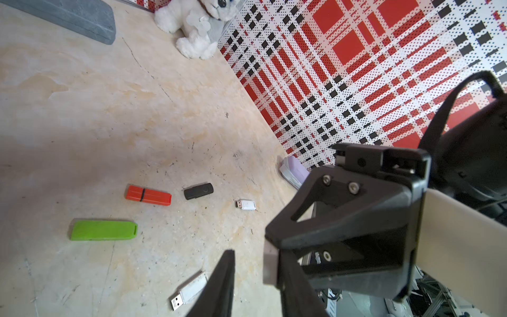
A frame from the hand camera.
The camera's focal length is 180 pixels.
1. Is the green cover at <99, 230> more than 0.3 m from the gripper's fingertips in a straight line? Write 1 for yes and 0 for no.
0
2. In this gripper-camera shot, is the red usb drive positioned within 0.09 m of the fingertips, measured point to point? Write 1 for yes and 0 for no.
0
